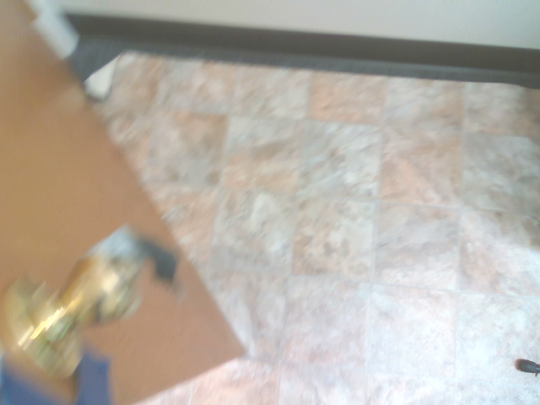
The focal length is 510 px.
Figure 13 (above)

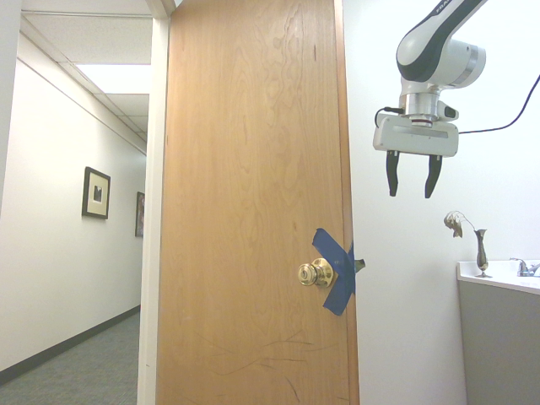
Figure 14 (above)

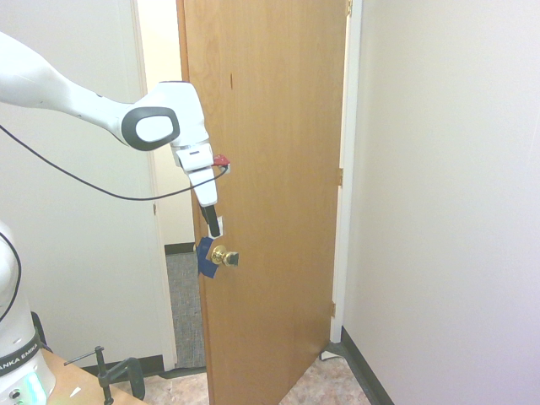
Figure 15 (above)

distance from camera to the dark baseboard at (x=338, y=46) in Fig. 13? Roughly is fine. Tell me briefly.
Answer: I'd say 143 cm.
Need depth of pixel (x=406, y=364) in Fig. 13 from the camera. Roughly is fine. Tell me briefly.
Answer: Estimated at 121 cm.
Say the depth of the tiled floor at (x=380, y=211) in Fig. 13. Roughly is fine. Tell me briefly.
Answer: Roughly 131 cm from the viewpoint.
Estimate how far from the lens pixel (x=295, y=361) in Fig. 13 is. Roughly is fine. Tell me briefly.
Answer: Its depth is about 121 cm.
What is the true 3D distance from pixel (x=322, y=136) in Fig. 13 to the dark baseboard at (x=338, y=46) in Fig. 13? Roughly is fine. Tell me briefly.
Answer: That's roughly 27 cm.
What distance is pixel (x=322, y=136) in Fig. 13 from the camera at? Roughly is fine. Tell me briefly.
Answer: The depth is 137 cm.
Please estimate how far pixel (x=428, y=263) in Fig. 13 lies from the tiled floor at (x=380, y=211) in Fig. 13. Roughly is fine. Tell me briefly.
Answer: Best guess: 17 cm.
